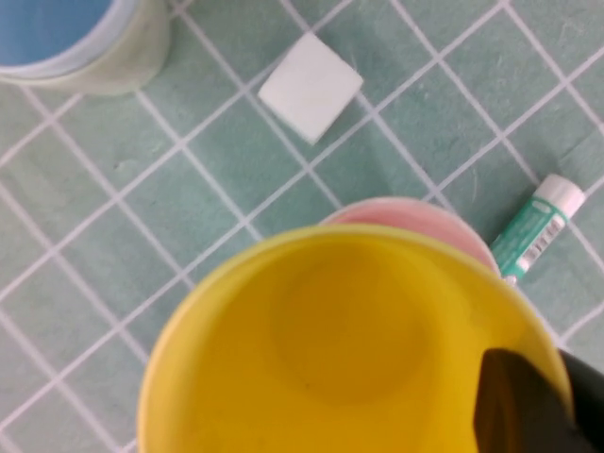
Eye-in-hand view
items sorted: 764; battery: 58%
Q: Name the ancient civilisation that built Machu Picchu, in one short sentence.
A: Machu Picchu was built by the Inca.
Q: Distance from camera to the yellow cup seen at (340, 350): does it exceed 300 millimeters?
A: Nope
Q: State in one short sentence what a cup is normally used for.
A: A cup is normally used for holding drinks.
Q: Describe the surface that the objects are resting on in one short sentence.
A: They are on a grey-green surface with a grid of pale lines, like tiles.
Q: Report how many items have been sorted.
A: 764 items
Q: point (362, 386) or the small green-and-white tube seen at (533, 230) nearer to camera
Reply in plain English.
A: Closer: point (362, 386)
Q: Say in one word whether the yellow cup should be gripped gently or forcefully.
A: Gently
